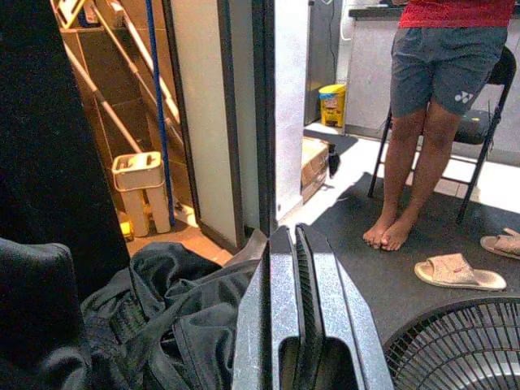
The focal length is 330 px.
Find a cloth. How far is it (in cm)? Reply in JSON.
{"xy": [444, 65], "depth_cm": 107.2}
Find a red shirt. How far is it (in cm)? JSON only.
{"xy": [421, 12], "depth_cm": 104.9}
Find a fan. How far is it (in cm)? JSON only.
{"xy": [461, 345], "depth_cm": 34.7}
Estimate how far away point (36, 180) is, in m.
0.368
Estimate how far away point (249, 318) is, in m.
0.074
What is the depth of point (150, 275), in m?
0.401
